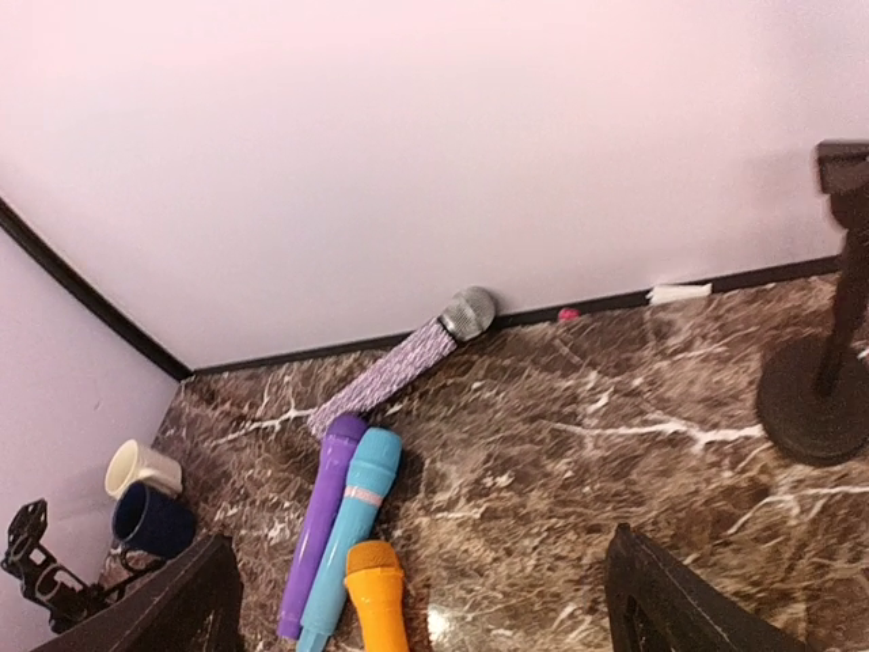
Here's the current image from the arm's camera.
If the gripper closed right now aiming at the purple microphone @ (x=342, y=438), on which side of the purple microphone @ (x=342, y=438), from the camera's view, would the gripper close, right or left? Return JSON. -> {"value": "right"}
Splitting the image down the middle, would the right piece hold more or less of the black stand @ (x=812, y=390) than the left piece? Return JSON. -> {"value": "more"}
